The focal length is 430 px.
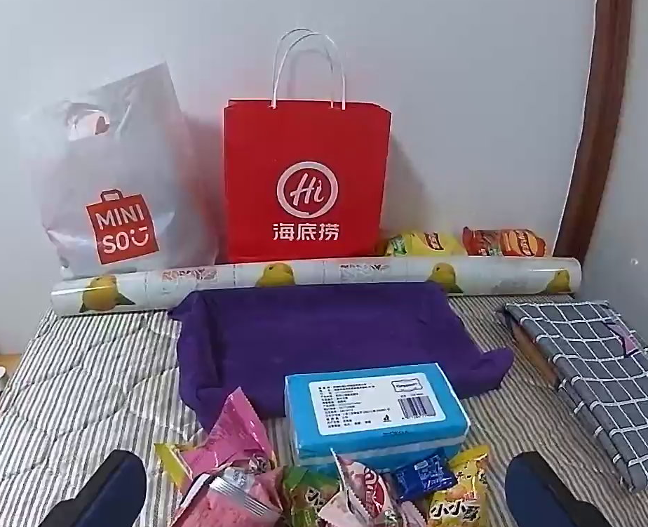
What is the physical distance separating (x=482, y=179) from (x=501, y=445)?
52.4 cm

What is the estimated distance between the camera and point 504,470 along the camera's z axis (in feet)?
1.186

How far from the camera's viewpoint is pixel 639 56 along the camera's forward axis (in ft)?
1.948

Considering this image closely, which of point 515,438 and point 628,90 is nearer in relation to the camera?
point 515,438

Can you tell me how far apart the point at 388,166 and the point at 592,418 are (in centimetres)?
50.6

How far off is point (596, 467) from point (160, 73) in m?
0.686

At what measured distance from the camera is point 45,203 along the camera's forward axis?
0.508 m

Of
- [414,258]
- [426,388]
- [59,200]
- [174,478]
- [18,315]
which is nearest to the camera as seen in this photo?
[174,478]

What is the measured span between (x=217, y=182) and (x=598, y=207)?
741 millimetres

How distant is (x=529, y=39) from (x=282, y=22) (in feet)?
1.439

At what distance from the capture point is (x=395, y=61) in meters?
0.646

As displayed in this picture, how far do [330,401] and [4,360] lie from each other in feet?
2.461

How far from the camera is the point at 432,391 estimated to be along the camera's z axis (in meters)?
0.379

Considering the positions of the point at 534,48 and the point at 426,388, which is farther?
the point at 534,48

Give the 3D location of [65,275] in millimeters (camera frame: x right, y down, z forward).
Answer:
(-386, 5, 565)

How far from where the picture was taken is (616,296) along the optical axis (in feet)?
2.363

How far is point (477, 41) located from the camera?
2.115 ft

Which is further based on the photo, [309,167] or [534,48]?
[534,48]

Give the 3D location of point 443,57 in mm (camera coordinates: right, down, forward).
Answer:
(197, -354, 653)

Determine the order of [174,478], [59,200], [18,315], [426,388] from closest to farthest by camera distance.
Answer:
[174,478] → [426,388] → [59,200] → [18,315]

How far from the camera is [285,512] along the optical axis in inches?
10.85

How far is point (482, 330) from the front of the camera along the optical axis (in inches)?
23.18

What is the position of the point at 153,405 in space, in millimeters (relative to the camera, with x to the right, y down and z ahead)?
(-183, 146, 416)
